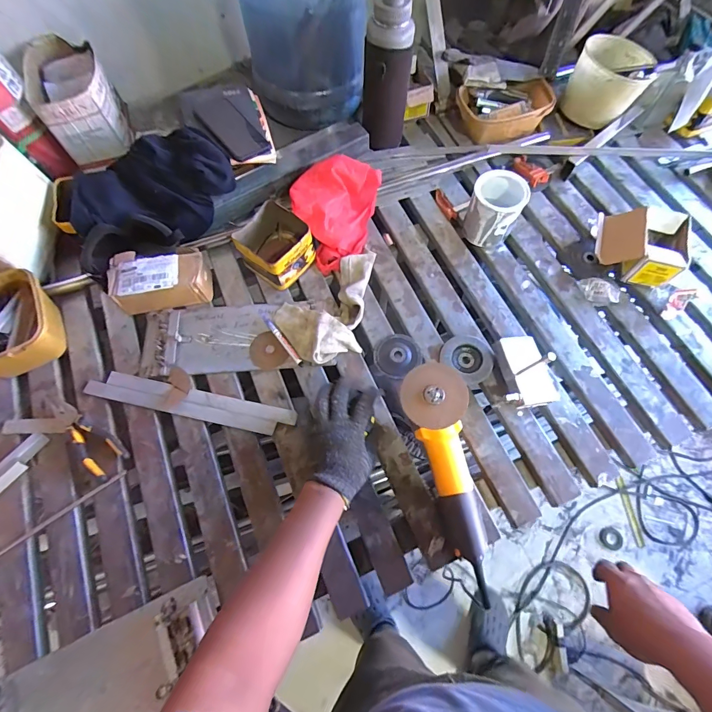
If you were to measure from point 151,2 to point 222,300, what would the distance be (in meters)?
0.650

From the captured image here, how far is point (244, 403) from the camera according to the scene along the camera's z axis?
678 millimetres

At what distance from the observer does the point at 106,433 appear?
649 mm

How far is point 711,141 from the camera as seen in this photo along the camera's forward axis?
0.914m

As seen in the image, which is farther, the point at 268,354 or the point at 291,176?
the point at 291,176

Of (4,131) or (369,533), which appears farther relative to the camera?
(4,131)

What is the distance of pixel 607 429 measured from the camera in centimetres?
64.6

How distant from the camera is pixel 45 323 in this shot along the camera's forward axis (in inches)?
24.69

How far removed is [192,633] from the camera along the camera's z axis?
27.02 inches

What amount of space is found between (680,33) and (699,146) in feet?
1.133

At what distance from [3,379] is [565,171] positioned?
1.176 meters

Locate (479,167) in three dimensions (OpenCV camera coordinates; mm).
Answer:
(280, -427, 859)

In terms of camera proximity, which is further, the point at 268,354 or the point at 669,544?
the point at 669,544

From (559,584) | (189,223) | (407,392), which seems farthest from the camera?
(559,584)

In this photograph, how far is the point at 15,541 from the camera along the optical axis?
0.588 m

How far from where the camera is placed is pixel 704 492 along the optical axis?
141.1 centimetres

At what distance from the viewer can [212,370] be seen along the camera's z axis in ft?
2.285

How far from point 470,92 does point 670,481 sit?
4.999 ft

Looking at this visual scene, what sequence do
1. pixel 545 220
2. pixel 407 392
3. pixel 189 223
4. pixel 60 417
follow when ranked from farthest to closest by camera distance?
pixel 545 220
pixel 189 223
pixel 60 417
pixel 407 392

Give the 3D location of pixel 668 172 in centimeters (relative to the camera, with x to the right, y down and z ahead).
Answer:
(70.5, -41.3, 85.3)

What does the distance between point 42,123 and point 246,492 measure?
0.795m

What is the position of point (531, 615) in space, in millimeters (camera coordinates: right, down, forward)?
(590, 871, 1269)

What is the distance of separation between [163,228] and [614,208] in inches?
37.61
